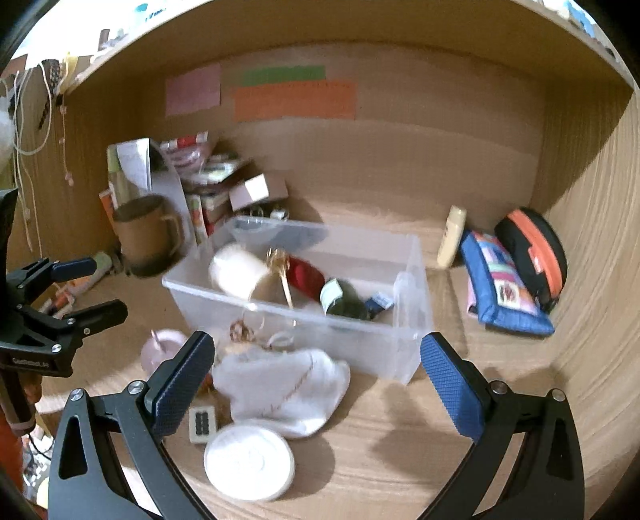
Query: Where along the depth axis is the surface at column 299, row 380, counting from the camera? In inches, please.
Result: About 6.5in.
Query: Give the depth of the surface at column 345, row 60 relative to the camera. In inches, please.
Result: 10.6in or so.
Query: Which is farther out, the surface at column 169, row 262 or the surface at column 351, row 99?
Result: The surface at column 169, row 262, it's more distant.
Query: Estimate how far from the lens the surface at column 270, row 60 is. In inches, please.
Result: It's roughly 11.4in from the lens.
